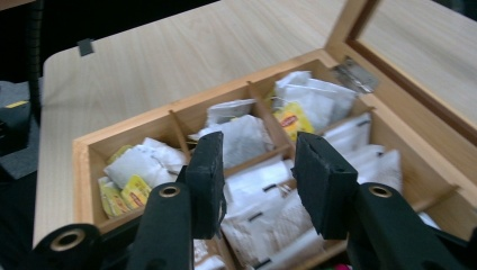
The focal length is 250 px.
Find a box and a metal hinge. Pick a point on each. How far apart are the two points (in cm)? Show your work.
Box: at (414, 123), depth ≈ 16.7 cm
Metal hinge: at (353, 75), depth ≈ 20.2 cm
Offset across the image ≈ 4.8 cm
Depth offset = 20.2 − 16.7 = 3.5 cm
Total distance = √(offset across the image² + depth offset²) = √(4.8² + 3.5²) = 5.9 cm
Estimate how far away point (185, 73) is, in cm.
33.8
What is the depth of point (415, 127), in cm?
16.7
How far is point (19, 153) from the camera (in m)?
1.067
